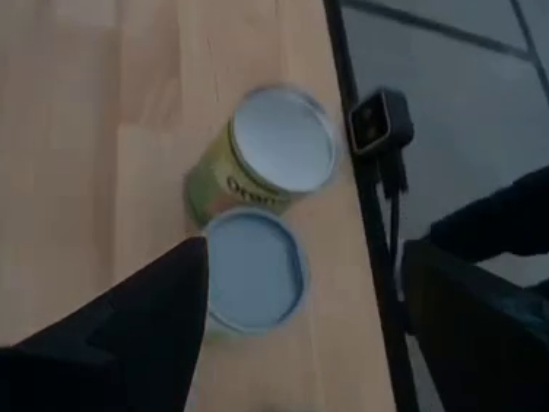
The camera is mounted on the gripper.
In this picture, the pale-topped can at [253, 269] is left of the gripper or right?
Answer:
Left.
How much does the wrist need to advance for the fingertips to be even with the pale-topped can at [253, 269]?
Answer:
Approximately 12.3 cm.
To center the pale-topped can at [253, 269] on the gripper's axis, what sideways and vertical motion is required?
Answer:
Left 2.0 cm, down 7.3 cm.
